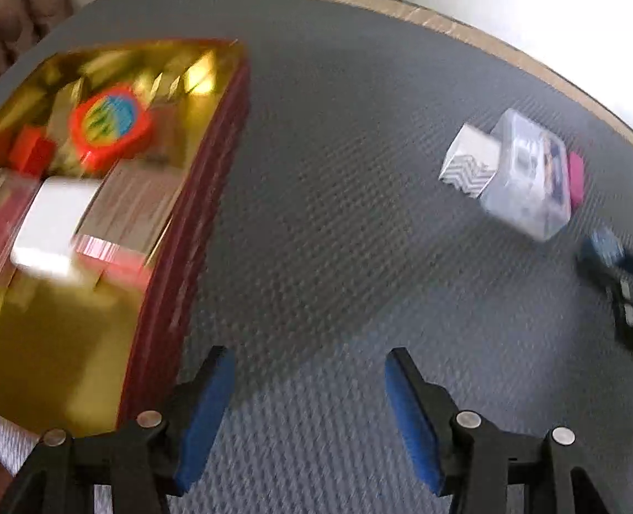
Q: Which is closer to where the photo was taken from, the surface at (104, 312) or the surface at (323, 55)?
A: the surface at (104, 312)
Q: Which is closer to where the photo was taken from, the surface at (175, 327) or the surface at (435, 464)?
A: the surface at (435, 464)
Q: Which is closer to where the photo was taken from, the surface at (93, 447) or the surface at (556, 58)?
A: the surface at (93, 447)
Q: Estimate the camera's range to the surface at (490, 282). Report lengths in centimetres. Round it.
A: 18cm
